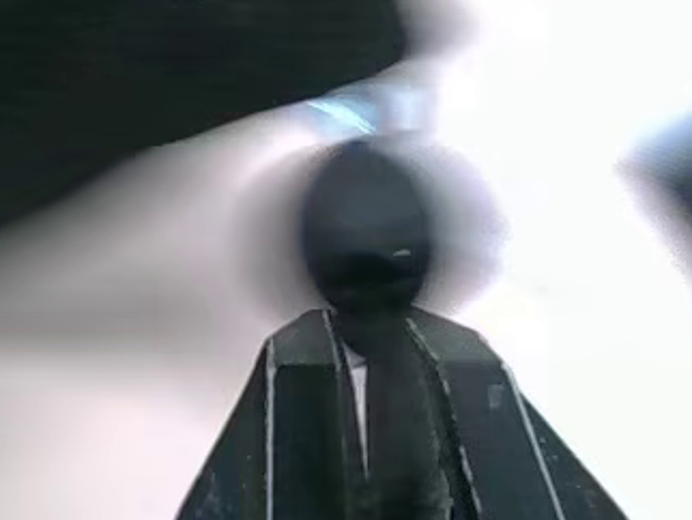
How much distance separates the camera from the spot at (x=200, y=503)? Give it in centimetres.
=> 6.5 cm
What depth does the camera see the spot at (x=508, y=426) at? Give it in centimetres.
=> 7.3 cm
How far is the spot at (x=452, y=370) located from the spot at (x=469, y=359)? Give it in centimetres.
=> 0.3 cm
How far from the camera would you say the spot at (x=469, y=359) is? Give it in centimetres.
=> 8.0 cm
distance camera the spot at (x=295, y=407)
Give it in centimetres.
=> 7.3 cm
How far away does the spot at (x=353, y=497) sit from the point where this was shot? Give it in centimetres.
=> 6.4 cm
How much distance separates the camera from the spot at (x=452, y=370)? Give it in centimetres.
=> 7.8 cm
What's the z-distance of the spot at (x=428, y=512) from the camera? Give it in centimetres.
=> 6.8 cm
